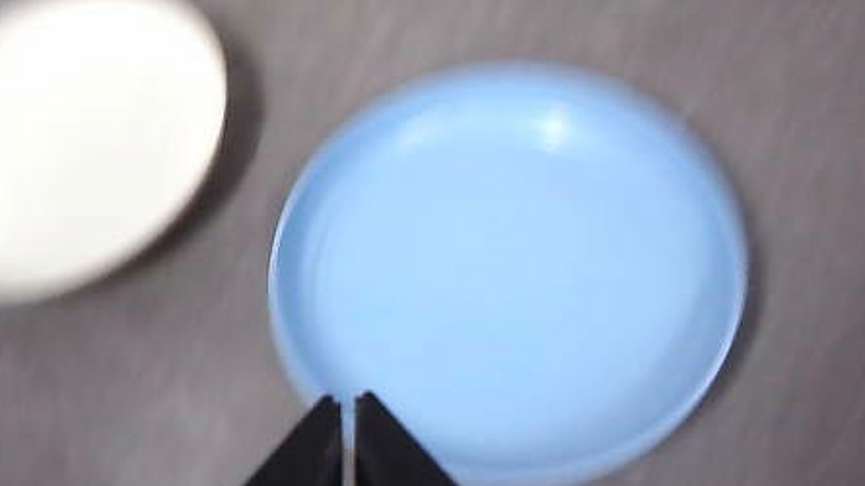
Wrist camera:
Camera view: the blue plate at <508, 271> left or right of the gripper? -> Right.
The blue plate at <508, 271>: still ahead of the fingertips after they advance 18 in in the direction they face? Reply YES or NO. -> NO.
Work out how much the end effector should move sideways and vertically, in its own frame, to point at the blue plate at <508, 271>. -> 2.9 in right; 3.7 in down.
